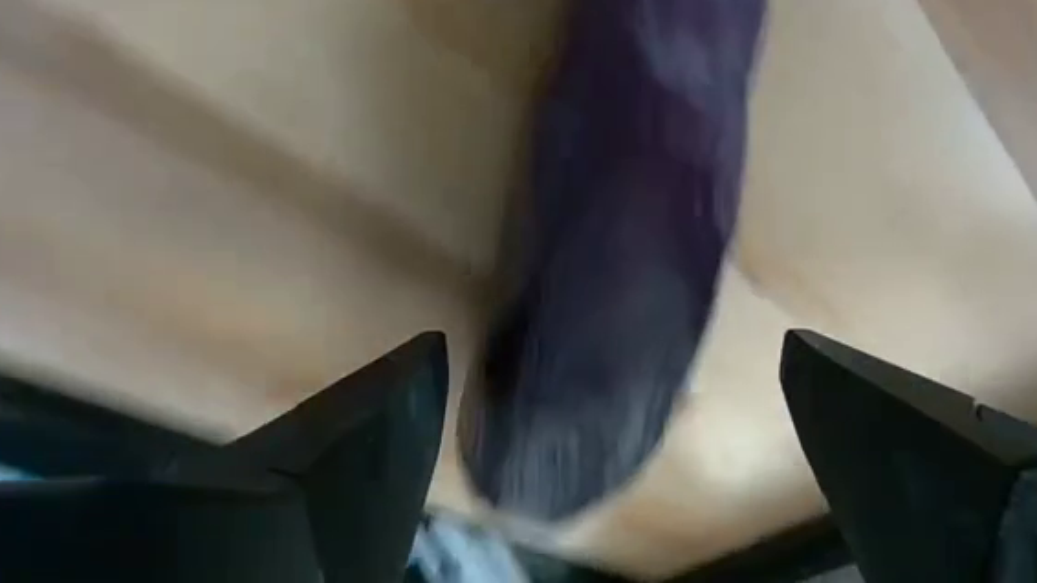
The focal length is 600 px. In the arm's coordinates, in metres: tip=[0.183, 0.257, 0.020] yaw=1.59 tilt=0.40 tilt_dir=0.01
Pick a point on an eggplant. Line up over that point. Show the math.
Eggplant: pixel (638, 143)
Spot straight below the gripper: (627, 342)
Gap right in the image ≈ 0.000 m
Gap up in the image ≈ 0.036 m
Image right, in the arm's axes = (cos(yaw), sin(yaw)) = (cos(1.59), sin(1.59)) = (-0.019, 1.000)
Image up, in the arm's axes = (-sin(yaw), cos(yaw)) = (-1.000, -0.019)
Move = gap right × image right + gap up × image up = 0.000 × (-0.019, 1.000) + 0.036 × (-1.000, -0.019) = (-0.036, -0.001) m
Target = tip + move = (0.183, 0.257) + (-0.036, -0.001) = (0.147, 0.256) m
Length of the move = √((-0.036)² + (-0.001)²) = 0.036 m
Lined up already (within 0.02 m)? 0.036 ≥ 0.02, so no
